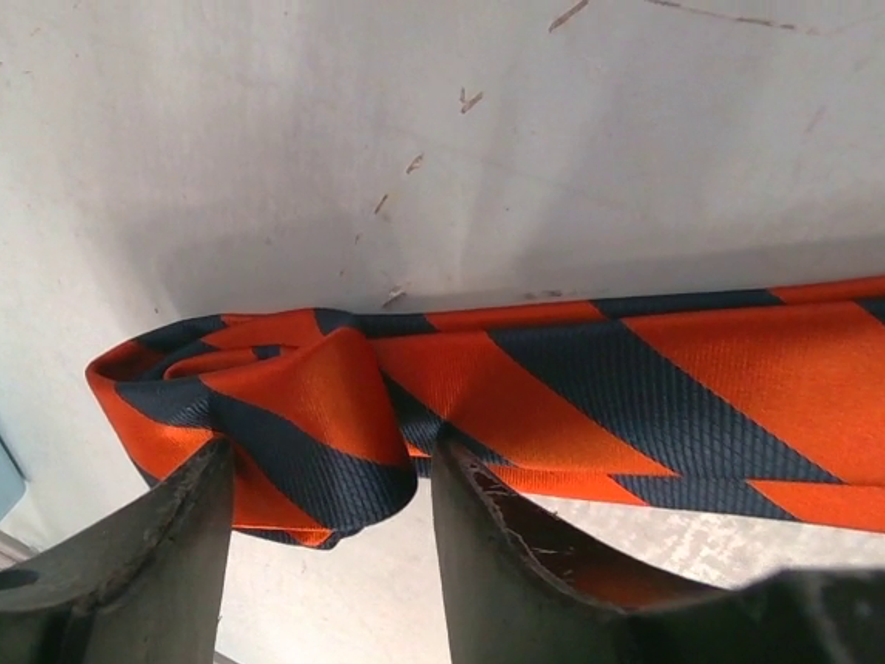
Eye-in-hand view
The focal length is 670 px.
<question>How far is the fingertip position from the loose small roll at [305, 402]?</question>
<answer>0.024 m.</answer>
